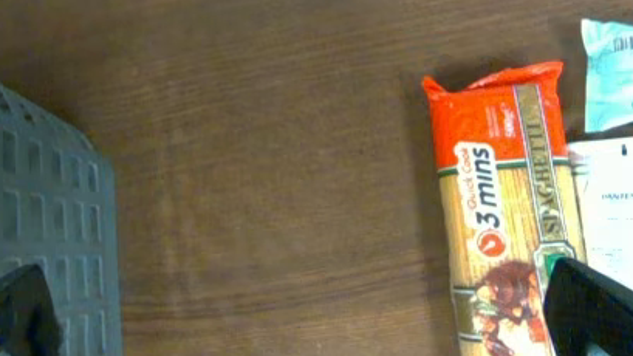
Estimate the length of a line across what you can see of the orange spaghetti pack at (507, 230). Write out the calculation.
Real size ≈ 8.1 cm
Edge pixels: (449, 238), (579, 222)
Size in the image = sqrt((579 - 449)^2 + (238 - 222)^2) = 131 px
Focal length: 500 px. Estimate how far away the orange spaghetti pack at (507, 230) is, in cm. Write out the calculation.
Depth = focal length * real size / size in the image = 500 * 8.1 / 131 = 30.9 cm
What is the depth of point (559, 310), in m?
0.09
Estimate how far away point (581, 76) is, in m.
0.36
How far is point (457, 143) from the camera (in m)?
0.34
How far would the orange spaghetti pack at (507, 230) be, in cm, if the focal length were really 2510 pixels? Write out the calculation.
Depth = focal length * real size / size in the image = 2510 * 8.1 / 131 = 155.2 cm
